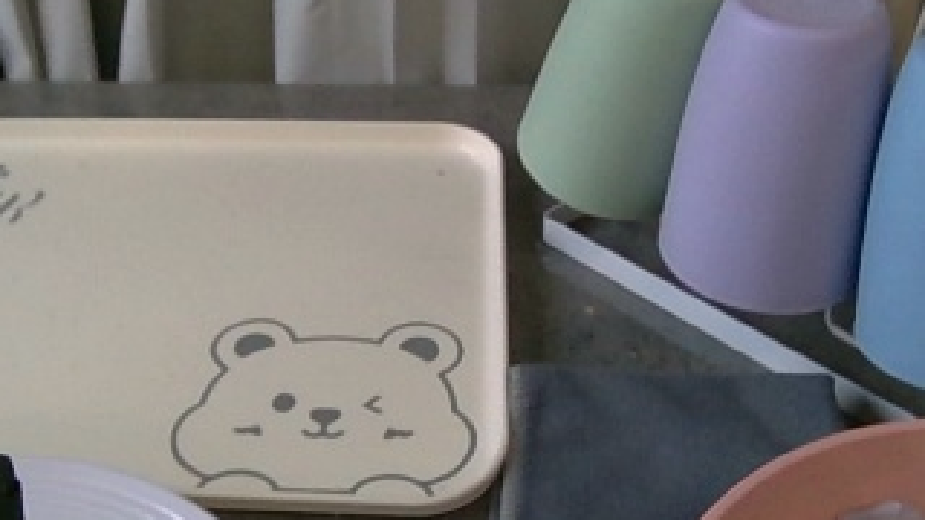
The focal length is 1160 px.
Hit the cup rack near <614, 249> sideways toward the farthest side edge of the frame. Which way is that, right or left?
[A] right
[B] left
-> B
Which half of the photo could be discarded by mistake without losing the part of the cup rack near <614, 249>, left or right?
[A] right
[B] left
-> B
